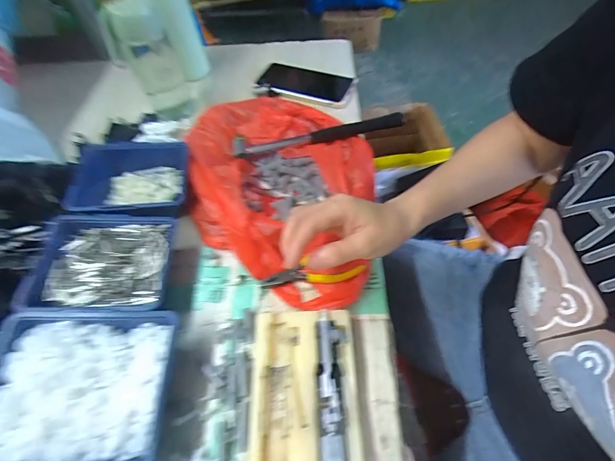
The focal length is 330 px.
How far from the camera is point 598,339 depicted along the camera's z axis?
21.0 cm

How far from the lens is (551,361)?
23.4 cm

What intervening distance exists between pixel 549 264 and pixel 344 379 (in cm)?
18.6

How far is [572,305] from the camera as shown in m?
0.226

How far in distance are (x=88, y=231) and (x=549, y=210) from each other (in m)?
0.434

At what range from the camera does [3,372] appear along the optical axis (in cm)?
25.9

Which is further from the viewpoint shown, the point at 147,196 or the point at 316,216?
the point at 147,196

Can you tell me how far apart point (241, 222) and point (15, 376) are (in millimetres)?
224

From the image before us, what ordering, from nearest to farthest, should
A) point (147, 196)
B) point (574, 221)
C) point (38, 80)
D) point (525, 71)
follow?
point (574, 221), point (525, 71), point (147, 196), point (38, 80)

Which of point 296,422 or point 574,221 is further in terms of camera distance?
point 296,422

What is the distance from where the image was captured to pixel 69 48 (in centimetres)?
62.0

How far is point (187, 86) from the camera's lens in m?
0.551

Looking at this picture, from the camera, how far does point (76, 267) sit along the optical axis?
0.329m

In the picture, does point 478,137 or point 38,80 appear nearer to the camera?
point 478,137

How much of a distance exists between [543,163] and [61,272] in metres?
0.525

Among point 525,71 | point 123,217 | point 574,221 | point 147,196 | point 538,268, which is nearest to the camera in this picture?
point 574,221

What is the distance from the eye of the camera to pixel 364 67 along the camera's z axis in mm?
1797

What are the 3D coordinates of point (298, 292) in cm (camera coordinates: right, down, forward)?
(-1.0, 6.6, 35.1)

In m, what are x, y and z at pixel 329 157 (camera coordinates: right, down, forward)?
(0.028, -0.094, 0.420)

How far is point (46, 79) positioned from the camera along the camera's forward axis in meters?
0.620

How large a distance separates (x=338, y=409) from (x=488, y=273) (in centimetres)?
29.0

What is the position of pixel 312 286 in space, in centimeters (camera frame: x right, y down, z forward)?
(0.5, 6.1, 35.3)

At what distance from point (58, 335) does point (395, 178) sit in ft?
2.341
